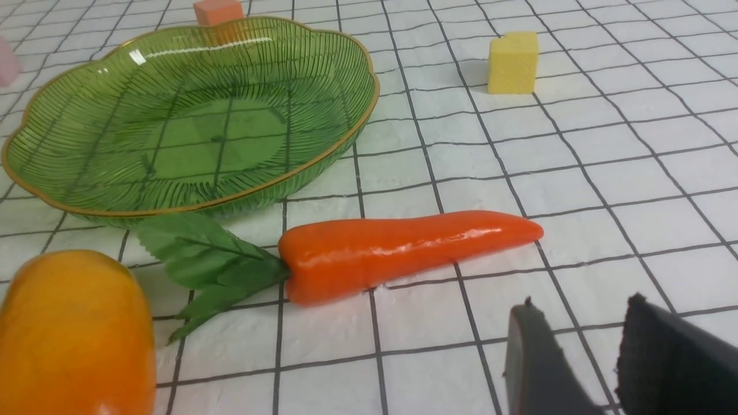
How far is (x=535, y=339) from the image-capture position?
95 millimetres

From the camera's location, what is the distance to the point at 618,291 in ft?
0.90

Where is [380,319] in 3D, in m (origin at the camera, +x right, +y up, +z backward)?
(0.000, -0.054, -0.272)

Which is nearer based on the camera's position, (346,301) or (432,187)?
(346,301)

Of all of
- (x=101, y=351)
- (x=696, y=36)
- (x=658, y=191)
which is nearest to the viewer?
(x=101, y=351)

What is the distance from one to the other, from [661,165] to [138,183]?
1.169 feet

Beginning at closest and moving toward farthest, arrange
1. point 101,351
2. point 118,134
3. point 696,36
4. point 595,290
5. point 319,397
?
point 101,351, point 319,397, point 595,290, point 118,134, point 696,36

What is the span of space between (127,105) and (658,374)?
437 mm

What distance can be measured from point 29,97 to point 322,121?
29.3 cm

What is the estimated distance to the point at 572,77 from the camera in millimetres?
439

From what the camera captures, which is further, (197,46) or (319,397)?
(197,46)

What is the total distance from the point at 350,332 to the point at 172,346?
9.2 cm

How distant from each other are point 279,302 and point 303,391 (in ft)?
0.18

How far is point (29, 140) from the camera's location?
35.5 cm

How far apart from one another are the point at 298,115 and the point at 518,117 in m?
0.17

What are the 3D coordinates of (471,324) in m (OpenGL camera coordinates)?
(0.047, -0.055, -0.266)

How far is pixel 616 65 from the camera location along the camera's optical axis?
44.9cm

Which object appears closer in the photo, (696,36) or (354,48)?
(354,48)

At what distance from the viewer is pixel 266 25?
0.46 metres

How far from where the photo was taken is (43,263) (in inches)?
9.41

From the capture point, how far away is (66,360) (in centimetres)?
20.1

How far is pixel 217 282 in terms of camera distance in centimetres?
25.8

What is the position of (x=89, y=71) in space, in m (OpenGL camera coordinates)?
(-0.231, 0.116, -0.417)
